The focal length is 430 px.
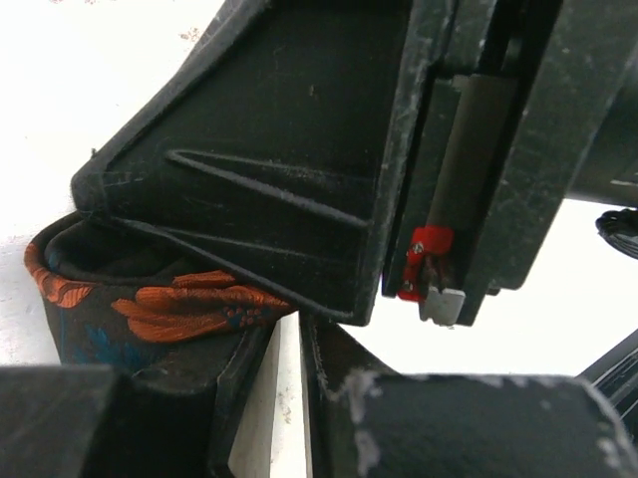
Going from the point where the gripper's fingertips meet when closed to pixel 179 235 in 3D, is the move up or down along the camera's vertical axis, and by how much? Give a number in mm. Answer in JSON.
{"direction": "up", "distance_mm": 19}

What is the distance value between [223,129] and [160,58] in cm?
7.5

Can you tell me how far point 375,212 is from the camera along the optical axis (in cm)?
7.4

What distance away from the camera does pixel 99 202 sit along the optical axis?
93 mm

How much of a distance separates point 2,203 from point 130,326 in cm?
5.6

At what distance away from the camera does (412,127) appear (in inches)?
2.54

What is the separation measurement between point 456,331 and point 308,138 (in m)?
0.182

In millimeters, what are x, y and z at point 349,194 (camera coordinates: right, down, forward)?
(5, -8, 77)

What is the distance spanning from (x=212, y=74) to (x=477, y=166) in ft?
0.155

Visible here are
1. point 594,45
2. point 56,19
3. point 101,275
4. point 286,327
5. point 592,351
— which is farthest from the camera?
point 592,351

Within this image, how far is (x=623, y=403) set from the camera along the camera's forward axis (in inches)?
14.59

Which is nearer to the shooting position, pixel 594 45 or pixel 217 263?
pixel 594 45

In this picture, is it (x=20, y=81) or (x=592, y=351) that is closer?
(x=20, y=81)

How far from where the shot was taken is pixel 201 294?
3.49 inches

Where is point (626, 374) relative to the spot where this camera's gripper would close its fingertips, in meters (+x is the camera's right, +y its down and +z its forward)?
(0.277, 0.099, 0.230)

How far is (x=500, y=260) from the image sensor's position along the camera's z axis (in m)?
0.072

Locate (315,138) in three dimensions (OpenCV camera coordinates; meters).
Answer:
(-0.001, -0.017, 0.076)

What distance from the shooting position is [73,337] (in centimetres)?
9.4

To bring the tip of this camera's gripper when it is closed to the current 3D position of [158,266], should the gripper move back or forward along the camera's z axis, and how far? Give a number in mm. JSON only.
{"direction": "back", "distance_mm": 51}

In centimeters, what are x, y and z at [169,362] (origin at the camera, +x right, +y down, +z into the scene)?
(-2.8, 2.3, 7.9)

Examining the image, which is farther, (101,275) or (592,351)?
(592,351)

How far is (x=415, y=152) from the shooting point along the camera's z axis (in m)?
0.070

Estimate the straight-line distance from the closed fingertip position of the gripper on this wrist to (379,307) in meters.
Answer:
0.062

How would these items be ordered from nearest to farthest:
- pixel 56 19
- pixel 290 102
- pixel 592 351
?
pixel 290 102, pixel 56 19, pixel 592 351

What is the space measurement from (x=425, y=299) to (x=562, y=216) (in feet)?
0.870

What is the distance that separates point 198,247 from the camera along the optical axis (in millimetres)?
89
